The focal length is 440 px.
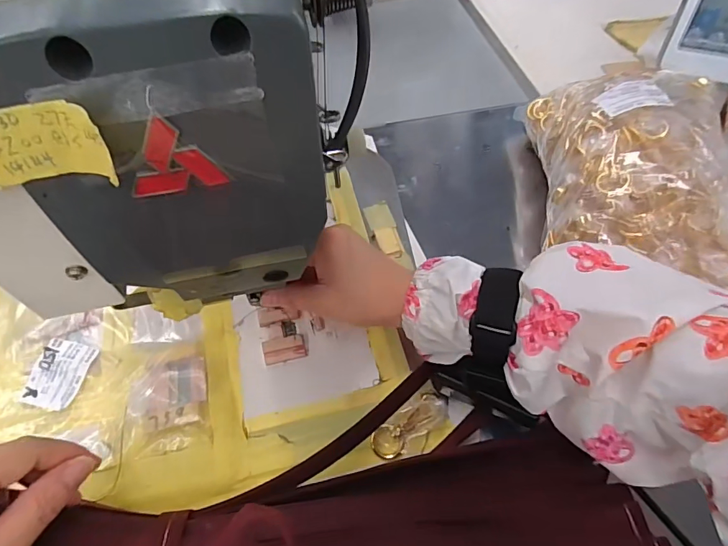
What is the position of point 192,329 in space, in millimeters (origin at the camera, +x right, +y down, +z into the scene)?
(-135, 45, 345)

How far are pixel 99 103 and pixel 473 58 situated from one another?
1.697 feet

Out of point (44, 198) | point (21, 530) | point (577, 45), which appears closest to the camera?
point (44, 198)

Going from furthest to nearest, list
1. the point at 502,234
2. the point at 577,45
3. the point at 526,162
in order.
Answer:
the point at 577,45 > the point at 526,162 > the point at 502,234

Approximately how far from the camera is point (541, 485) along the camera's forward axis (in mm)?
282

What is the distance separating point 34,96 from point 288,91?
3.05 inches

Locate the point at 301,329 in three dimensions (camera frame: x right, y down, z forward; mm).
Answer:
(-50, 45, 350)

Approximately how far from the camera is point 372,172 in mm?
438

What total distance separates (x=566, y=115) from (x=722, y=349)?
0.257 meters

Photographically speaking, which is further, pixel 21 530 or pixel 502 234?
pixel 502 234

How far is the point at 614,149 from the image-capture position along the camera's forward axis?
32.8cm

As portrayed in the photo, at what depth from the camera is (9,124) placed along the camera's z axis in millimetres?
136

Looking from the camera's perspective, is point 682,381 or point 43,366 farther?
point 43,366

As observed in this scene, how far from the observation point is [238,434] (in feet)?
0.997

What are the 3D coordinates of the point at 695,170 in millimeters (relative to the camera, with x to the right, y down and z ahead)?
(239, -74, 320)

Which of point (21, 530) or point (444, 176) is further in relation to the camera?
point (444, 176)

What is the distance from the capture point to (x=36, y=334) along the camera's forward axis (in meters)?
0.337

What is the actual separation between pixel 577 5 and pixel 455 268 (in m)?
0.609

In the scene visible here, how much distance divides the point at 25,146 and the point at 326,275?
0.581 ft

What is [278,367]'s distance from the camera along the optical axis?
0.333 m

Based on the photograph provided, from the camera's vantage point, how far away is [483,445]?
0.309 m

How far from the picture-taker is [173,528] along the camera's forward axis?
0.223 metres

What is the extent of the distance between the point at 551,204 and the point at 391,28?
367 mm
